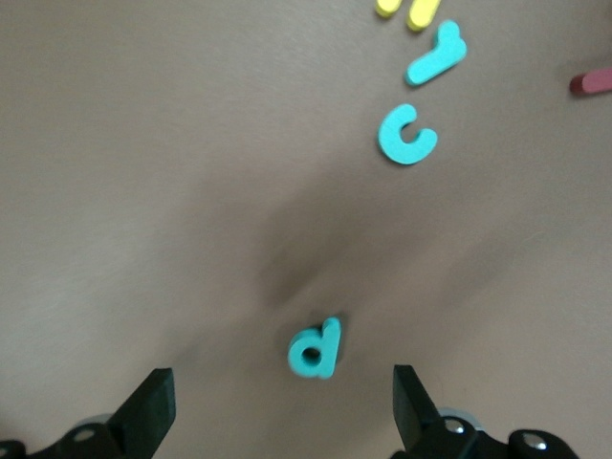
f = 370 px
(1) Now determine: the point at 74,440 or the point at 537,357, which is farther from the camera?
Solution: The point at 537,357.
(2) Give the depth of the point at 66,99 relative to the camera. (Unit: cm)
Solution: 16.4 cm.
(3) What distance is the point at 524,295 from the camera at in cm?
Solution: 18.8 cm.
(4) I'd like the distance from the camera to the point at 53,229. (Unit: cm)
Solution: 17.9 cm.
